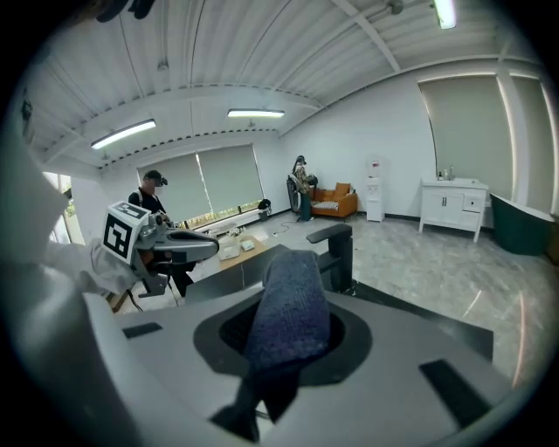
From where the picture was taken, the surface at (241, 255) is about 1.26 m away.
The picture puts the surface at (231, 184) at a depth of 3.66 m.
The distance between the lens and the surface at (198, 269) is 1.95 m.
